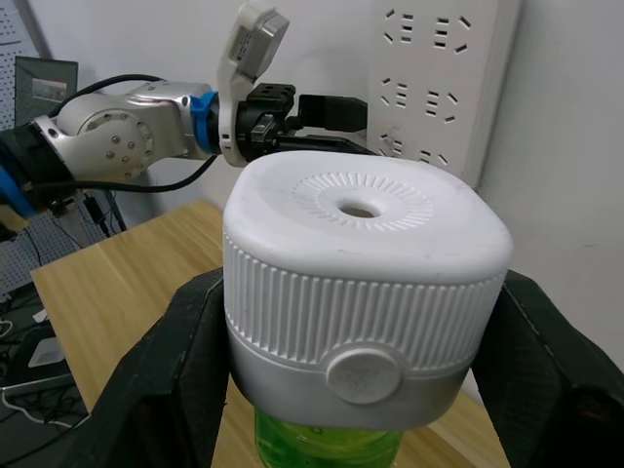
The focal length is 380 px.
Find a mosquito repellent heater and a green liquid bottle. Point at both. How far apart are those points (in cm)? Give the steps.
Mosquito repellent heater: at (367, 288), depth ≈ 6.1 cm
Green liquid bottle: at (327, 444), depth ≈ 8.2 cm
Gap in the image plane ≈ 3.8 cm
Depth gap = 8.2 − 6.1 = 2.1 cm
Distance = √(gap in the image plane² + depth gap²) = √(3.8² + 2.1²) = 4.3 cm
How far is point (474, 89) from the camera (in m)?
0.216
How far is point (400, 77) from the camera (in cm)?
24.6
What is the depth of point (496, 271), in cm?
6.5
